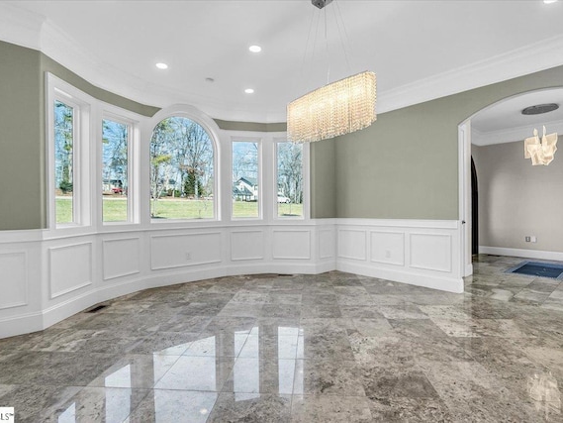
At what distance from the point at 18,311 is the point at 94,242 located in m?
1.09

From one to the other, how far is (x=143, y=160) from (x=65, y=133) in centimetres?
106

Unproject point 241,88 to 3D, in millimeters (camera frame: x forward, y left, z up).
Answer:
(4594, 592, 1838)

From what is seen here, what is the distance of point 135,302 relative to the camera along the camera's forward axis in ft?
12.7

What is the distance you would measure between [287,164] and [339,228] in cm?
150

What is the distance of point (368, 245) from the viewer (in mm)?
5158

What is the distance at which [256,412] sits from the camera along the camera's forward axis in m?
1.79

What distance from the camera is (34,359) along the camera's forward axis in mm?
2436

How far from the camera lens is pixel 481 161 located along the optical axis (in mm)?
7561

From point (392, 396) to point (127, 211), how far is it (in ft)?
13.2

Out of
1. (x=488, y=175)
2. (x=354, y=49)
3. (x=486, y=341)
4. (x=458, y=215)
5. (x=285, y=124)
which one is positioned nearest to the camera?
(x=486, y=341)

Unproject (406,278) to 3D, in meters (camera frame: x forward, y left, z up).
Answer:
(4.68, -1.90, -1.03)

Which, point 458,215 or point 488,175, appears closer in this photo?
point 458,215

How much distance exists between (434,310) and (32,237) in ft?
14.0

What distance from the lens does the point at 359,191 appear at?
5290 mm

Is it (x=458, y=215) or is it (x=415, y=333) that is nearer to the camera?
(x=415, y=333)

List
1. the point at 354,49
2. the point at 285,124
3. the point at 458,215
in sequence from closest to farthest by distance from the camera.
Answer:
1. the point at 354,49
2. the point at 458,215
3. the point at 285,124

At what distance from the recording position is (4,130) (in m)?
2.84

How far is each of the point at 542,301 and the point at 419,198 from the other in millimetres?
1911

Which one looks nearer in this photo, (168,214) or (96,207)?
(96,207)

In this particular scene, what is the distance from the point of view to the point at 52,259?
3163 mm

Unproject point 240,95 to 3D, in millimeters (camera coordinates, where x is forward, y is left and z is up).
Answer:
(4875, 643, 1840)

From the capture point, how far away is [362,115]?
272 cm
